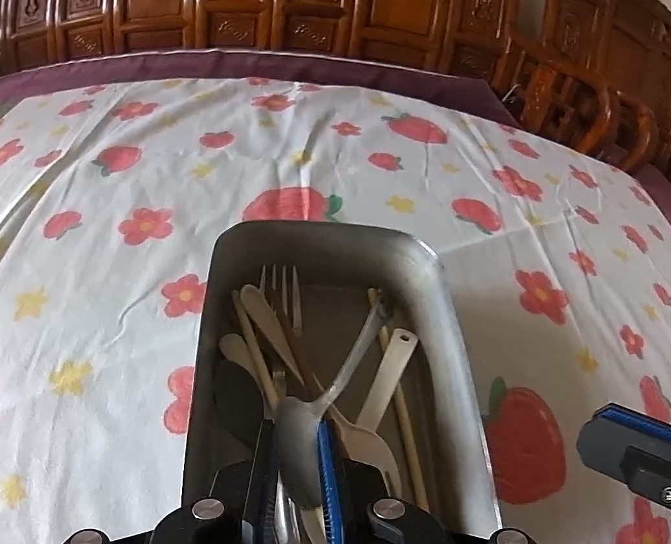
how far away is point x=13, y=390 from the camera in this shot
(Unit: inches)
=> 6.8
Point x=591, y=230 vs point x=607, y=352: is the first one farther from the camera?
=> yes
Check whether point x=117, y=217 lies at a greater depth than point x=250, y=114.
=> no
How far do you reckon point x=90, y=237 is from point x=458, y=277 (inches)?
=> 11.2
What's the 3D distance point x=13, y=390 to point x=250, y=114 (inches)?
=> 14.6
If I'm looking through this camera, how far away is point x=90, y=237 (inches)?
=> 10.5
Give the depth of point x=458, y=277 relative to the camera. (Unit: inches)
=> 11.6
